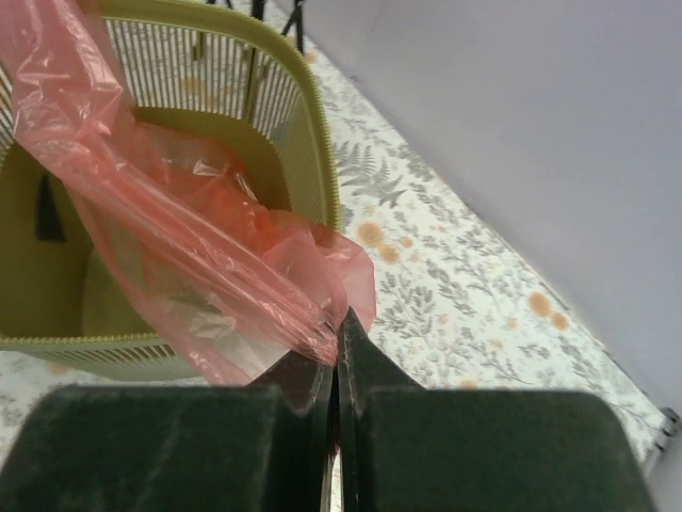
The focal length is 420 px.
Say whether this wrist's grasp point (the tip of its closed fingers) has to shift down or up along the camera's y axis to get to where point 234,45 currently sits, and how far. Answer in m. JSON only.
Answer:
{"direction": "up", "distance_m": 0.190}

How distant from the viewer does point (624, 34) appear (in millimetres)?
442

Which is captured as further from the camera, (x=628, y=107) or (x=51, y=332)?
(x=628, y=107)

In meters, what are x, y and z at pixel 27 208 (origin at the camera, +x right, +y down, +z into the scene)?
(-0.268, -0.045, 0.353)

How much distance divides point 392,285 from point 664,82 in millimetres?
386

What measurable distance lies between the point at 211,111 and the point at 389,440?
1.342 ft

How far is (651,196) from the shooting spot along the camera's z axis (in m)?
0.51

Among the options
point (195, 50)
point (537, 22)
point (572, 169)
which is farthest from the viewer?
point (572, 169)

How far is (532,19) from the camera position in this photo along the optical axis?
1.627ft

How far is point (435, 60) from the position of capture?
0.61 metres

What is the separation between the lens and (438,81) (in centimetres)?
62.9

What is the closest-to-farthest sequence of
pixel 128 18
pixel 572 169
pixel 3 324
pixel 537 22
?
pixel 3 324 → pixel 128 18 → pixel 537 22 → pixel 572 169

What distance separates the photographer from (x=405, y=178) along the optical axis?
685 mm

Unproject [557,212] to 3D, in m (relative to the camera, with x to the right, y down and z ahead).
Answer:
(0.318, -0.070, 0.610)

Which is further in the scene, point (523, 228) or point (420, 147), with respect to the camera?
point (420, 147)

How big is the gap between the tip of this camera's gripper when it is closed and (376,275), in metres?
0.45

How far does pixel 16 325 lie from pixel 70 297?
0.13 meters

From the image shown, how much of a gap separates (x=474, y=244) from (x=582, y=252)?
15.4 centimetres

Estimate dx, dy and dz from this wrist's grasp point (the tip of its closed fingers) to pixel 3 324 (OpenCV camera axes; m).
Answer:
(-0.232, 0.025, 0.136)

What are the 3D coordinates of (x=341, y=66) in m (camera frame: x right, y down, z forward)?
(0.000, -0.347, 0.746)

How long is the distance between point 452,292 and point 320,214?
0.39 metres

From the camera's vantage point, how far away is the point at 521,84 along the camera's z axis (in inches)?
21.51

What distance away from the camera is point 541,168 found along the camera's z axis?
23.24 inches

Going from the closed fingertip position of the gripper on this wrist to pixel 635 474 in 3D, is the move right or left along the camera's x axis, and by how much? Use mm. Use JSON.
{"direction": "right", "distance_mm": 23}

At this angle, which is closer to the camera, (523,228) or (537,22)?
(537,22)

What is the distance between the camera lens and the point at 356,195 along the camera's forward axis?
64.6cm

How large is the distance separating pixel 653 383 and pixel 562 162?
0.38 m
